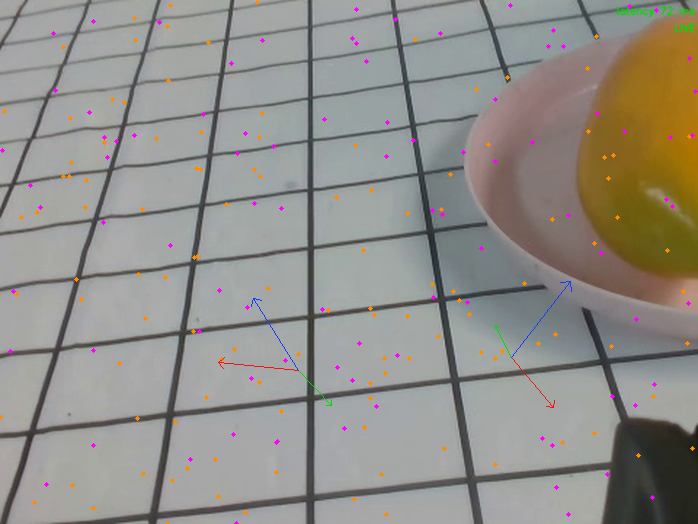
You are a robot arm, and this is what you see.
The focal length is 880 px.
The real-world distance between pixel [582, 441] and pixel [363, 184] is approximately 16 centimetres.
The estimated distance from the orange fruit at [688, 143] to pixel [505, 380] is 9 centimetres.
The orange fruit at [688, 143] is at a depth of 26 centimetres.
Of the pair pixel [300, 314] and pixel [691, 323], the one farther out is pixel [300, 314].
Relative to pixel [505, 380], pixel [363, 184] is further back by 10 centimetres.
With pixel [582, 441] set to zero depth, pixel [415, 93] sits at 17 centimetres.
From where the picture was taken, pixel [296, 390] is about 29 centimetres away.
